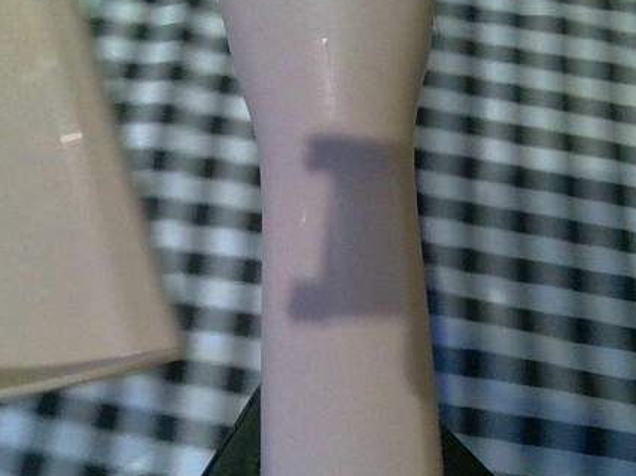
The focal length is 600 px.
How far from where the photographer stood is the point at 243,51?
0.096 metres

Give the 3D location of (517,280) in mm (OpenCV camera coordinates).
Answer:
(76, 16, 231)

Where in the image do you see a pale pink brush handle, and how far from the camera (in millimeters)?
(341, 207), 82 millimeters

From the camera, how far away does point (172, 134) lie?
0.239 meters

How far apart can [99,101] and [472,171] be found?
0.509 ft

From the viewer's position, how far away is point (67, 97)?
238mm

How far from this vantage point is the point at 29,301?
20.6 cm

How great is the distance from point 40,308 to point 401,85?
16.7 cm

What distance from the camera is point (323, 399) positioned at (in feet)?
0.242

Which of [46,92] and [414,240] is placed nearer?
[414,240]

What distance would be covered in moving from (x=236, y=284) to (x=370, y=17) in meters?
0.142

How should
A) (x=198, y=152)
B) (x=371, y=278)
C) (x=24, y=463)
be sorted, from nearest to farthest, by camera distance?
(x=371, y=278)
(x=24, y=463)
(x=198, y=152)

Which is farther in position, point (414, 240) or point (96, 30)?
point (96, 30)

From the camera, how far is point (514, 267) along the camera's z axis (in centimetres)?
23.3

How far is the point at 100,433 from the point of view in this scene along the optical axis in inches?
7.60

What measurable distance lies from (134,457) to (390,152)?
0.153m

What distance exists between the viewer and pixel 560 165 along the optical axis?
0.831 ft

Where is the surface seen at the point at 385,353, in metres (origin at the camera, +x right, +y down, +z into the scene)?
(0.009, 0.015, 0.076)
